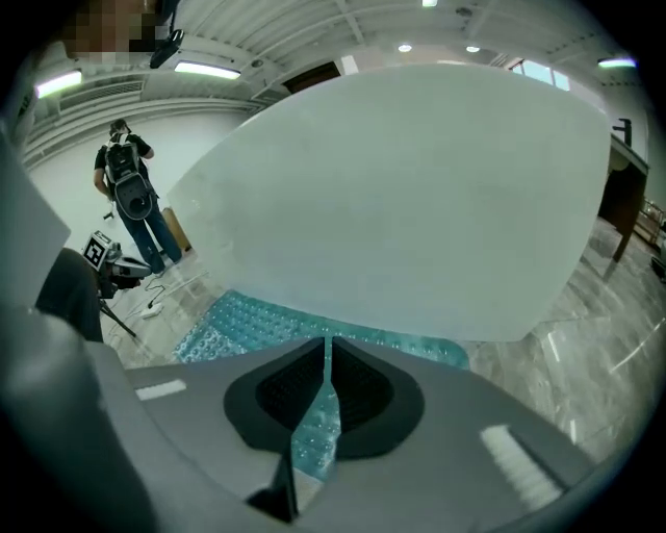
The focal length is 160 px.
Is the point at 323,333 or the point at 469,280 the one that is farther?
the point at 323,333

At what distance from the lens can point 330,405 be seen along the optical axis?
35.7 centimetres

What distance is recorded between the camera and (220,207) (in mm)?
431

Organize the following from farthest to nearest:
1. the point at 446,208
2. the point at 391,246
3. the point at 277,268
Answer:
the point at 277,268 → the point at 391,246 → the point at 446,208

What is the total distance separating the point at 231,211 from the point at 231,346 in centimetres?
51.8

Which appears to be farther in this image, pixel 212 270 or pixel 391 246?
pixel 212 270

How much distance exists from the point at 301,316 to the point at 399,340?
1.216ft

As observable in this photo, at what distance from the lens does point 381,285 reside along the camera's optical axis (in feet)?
1.250

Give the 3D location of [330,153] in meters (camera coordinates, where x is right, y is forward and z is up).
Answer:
(-0.006, 0.240, 0.203)

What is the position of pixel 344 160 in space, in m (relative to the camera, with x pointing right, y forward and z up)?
(0.019, 0.240, 0.187)

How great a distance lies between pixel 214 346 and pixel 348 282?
0.642 metres

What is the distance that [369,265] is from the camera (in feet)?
1.174

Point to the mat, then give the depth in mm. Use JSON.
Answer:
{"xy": [245, 318], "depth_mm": 639}

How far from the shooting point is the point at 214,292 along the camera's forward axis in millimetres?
827

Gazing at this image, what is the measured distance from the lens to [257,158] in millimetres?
290

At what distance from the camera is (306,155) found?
0.255 m

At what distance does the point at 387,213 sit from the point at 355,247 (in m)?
0.103

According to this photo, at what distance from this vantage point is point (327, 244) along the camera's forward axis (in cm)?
36.7
